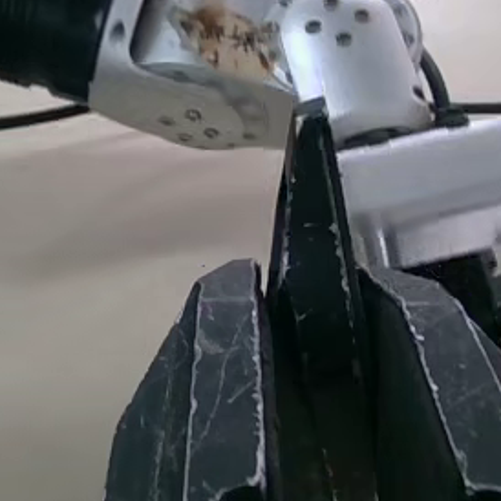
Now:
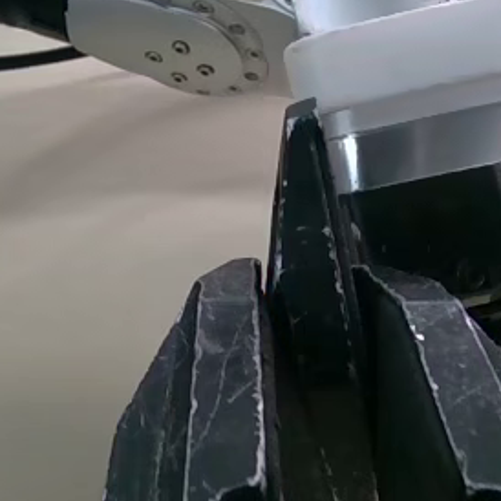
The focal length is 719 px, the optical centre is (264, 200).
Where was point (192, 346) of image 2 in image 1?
on the gripper
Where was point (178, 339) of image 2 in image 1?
on the gripper
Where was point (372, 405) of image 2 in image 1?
on the gripper
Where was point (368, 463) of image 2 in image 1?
on the gripper
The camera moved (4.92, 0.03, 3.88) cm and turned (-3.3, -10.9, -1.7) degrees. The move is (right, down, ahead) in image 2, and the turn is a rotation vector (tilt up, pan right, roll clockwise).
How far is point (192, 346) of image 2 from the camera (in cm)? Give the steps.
In image 1: it moves with the camera, so can't triangulate
Depth ≈ 7.3 cm
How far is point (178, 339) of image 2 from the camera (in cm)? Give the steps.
In image 1: it moves with the camera, so can't triangulate
Depth ≈ 7.6 cm
